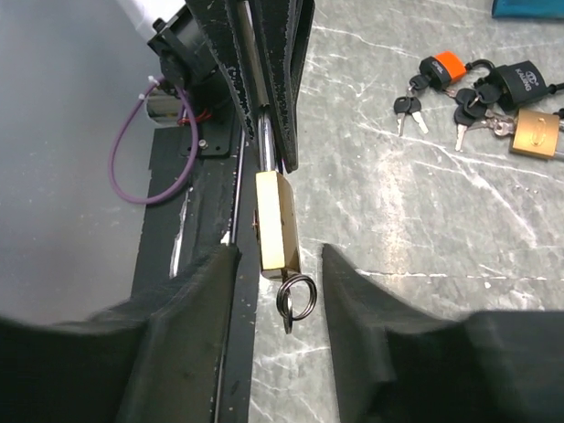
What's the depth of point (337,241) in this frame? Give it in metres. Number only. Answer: 0.428
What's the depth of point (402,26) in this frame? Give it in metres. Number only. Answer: 0.515
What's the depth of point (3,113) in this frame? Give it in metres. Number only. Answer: 0.574
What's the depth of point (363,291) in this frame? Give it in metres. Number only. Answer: 0.093
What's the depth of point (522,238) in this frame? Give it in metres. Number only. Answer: 0.396
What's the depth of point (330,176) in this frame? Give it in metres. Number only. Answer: 0.456
